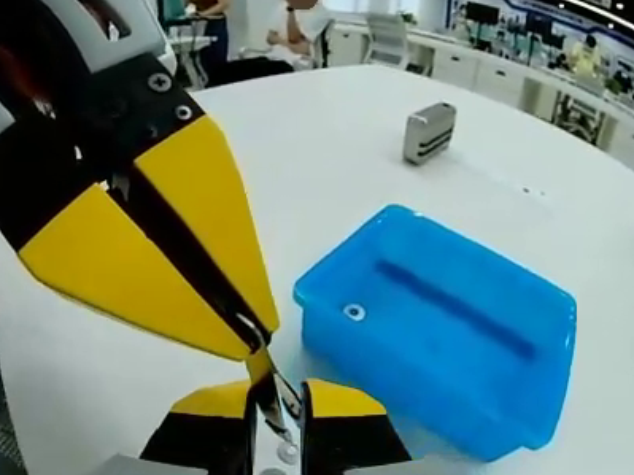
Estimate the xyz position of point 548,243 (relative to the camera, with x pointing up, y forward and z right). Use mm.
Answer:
(-12, 319, 268)

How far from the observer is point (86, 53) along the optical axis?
0.172 ft

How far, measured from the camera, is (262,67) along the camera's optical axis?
1881mm

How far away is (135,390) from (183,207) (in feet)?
0.57

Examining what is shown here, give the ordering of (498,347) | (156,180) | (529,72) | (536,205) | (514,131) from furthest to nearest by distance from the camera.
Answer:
(529,72), (514,131), (536,205), (498,347), (156,180)

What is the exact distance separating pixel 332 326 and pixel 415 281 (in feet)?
0.35

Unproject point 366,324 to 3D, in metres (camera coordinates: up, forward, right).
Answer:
(-0.062, 0.230, 0.035)

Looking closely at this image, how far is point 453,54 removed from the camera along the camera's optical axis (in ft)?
7.07

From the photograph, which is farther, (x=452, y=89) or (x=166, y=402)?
(x=452, y=89)

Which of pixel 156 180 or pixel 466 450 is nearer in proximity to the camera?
pixel 156 180

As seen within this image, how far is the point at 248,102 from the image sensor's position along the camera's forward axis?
0.62m

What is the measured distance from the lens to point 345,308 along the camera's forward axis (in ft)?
0.78

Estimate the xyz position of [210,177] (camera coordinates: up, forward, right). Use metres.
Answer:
(0.012, 0.064, -0.021)

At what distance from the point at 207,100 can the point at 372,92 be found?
1.229 feet

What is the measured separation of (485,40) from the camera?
3.67 meters

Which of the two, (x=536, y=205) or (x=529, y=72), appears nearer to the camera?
(x=536, y=205)

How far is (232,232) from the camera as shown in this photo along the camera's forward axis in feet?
0.22

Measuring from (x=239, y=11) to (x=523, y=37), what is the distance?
13.155ft

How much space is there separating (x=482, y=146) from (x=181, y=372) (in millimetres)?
554

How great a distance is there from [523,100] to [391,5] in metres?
3.77

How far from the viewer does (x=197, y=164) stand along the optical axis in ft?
0.21

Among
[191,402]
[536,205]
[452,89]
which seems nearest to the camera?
[191,402]

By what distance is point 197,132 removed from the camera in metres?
0.06
